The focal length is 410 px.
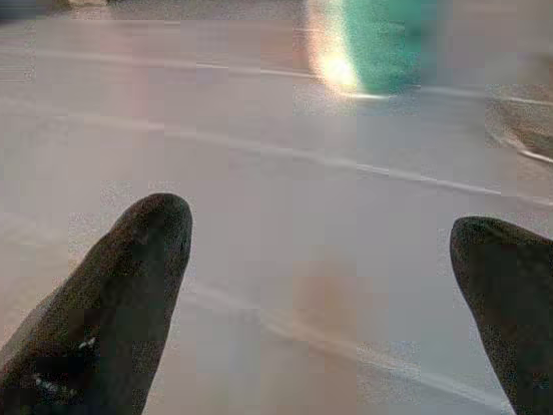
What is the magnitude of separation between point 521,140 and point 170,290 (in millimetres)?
224

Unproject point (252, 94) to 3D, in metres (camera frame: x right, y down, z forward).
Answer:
(-0.019, -0.090, 0.320)

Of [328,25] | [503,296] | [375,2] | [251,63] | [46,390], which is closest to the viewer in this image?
[46,390]

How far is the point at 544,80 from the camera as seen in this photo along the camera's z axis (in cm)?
28.2

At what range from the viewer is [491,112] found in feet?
0.841

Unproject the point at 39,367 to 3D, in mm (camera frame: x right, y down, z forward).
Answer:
(-32, 22, 57)

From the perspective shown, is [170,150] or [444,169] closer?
[444,169]

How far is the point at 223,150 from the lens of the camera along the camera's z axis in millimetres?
259

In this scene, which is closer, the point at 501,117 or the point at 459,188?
the point at 459,188

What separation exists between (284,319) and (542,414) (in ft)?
0.332

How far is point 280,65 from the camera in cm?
35.9

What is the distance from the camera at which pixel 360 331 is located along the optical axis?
0.150 m

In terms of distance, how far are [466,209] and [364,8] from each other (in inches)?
5.55

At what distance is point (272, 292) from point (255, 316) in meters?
0.013

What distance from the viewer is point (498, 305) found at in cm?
7.9

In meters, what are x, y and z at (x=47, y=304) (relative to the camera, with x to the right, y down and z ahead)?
(-0.036, 0.015, 0.066)

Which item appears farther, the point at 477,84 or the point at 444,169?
the point at 477,84

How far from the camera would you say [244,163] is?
0.244 metres

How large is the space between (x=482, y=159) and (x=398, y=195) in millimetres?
58

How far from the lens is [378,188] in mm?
211

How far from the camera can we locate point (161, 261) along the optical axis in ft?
0.267

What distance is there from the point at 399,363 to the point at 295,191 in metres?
0.105

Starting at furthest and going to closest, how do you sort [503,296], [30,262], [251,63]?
1. [251,63]
2. [30,262]
3. [503,296]
